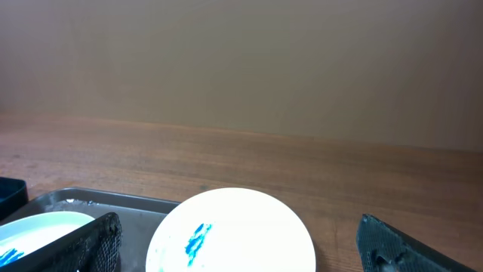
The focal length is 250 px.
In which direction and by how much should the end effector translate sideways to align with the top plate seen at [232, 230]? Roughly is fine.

10 millimeters to the left

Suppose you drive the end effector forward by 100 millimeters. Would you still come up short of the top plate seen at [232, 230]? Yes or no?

yes

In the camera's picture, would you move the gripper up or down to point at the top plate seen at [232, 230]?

down

